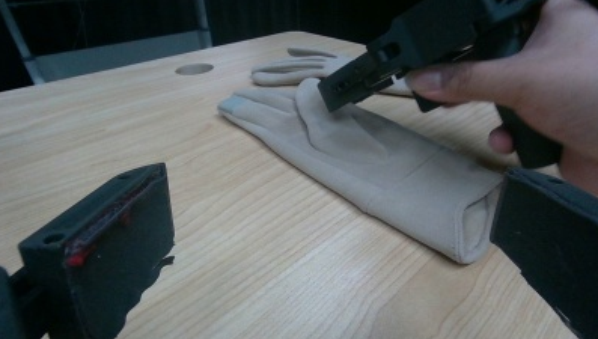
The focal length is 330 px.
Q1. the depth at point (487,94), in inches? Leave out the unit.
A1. 6.6

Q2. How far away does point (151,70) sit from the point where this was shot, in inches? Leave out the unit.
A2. 17.3

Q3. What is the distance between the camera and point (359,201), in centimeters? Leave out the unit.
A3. 20.3

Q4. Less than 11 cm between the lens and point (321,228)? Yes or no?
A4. No.

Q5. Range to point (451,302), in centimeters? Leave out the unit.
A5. 14.6

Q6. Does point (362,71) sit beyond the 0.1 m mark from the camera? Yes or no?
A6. Yes.

